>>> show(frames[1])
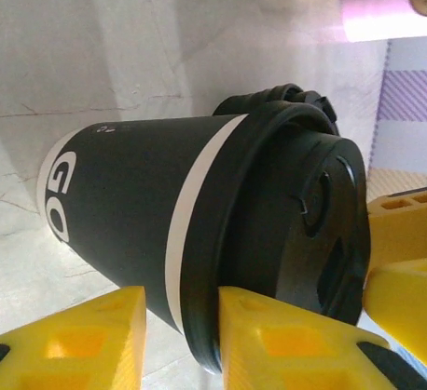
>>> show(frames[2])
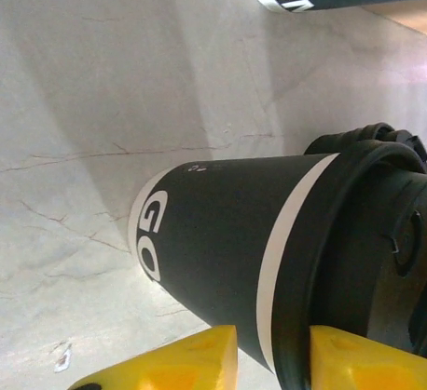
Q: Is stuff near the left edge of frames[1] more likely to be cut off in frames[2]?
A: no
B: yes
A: A
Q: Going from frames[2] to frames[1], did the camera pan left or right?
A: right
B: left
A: A
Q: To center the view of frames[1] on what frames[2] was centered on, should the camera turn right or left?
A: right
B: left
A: B
